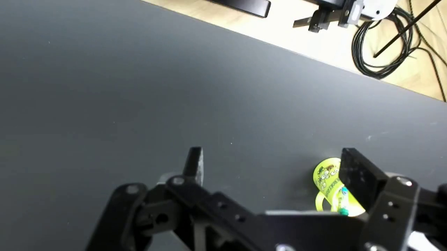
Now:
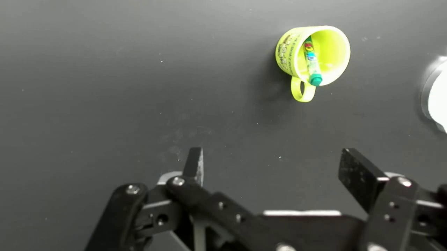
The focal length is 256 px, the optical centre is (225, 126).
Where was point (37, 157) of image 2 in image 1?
[95, 174]
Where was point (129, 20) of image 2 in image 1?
[226, 107]
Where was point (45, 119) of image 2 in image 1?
[120, 148]
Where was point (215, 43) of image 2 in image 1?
[278, 146]
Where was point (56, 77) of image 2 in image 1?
[148, 123]
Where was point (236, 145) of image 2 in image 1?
hidden
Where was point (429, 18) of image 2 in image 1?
[429, 187]
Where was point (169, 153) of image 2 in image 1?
hidden
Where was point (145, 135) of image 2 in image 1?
hidden
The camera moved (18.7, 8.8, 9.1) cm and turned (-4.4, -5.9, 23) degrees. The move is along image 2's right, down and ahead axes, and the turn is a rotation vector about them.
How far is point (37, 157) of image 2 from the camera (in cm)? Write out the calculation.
Same point in image 1: (95, 174)
Lens distortion: small
With the camera's turn undone = (95, 174) rotated by (4.4, 5.9, -23) degrees = (151, 192)
Parallax in x = 151 - 37 = 114 px
Pixels from centre = 151 - 225 = -74 px
Depth = (focal length × move right - pixels from centre × move ahead) / parallax = (256 × 18.7 - (-74) × 9.1) / 114 = (4787.2 - (-673.4)) / 114 = 5460.6 / 114 = 47.9 cm
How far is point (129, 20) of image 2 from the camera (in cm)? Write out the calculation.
Same point in image 1: (226, 107)
Lens distortion: small
With the camera's turn undone = (226, 107) rotated by (4.4, 5.9, -23) degrees = (240, 83)
Parallax in x = 240 - 129 = 111 px
Pixels from centre = 240 - 225 = 15 px
Depth = (focal length × move right - pixels from centre × move ahead) / parallax = (256 × 18.7 - 15 × 9.1) / 111 = (4787.2 - 136.5) / 111 = 4650.7 / 111 = 41.9 cm
